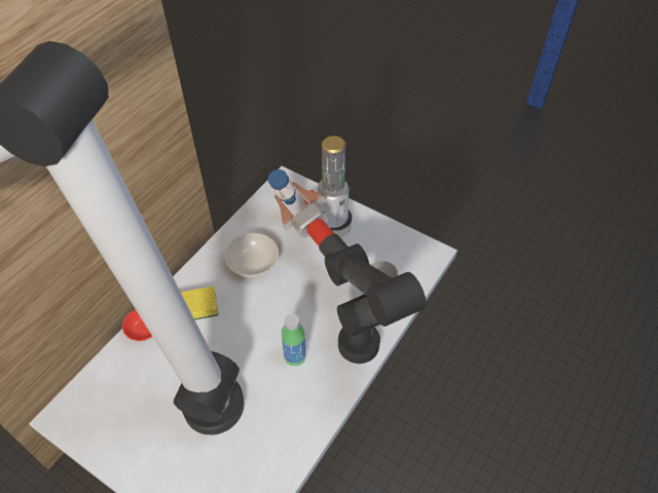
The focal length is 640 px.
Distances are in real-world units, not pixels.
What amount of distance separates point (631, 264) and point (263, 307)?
5.698ft

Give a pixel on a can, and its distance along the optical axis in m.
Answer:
[333,163], 1.405 m

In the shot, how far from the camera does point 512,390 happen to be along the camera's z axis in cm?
221.3

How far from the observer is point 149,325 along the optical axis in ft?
3.313

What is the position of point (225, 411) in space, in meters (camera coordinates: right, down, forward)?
(-0.206, 0.329, 1.271)

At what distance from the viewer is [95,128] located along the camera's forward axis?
75.5cm

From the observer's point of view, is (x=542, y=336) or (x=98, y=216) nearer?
(x=98, y=216)

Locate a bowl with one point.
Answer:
[251,255]

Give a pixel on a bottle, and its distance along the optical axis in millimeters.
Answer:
(293, 341), 1286 millimeters

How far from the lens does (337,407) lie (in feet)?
4.309

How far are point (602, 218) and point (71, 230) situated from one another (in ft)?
6.888

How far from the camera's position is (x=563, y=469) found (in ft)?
6.711

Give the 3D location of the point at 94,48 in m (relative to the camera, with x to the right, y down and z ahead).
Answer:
(-0.536, -0.451, 1.455)

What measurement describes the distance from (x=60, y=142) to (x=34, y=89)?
58 millimetres

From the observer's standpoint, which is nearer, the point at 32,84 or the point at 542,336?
the point at 32,84

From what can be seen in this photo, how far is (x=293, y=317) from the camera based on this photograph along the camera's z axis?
1269 millimetres

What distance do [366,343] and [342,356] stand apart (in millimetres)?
68

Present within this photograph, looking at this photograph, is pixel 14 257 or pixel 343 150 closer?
pixel 343 150

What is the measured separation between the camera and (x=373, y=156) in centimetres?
292.0

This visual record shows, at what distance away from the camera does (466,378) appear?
7.355ft
